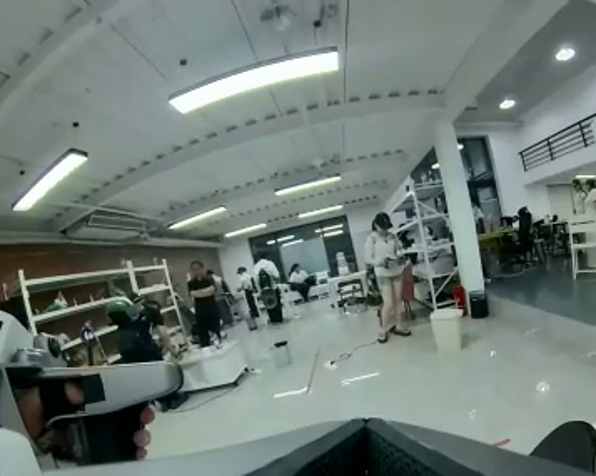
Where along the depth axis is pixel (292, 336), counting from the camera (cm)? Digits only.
418.0
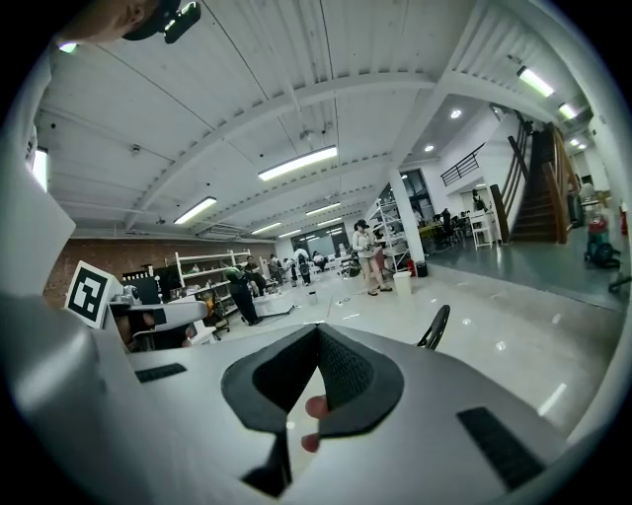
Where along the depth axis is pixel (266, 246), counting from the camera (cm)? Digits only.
528.5
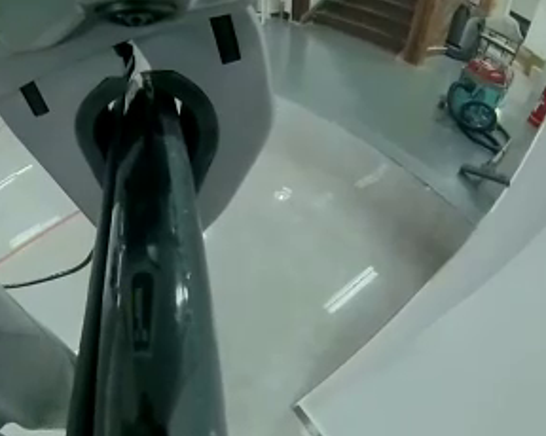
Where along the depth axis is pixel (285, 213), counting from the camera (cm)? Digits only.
155.0
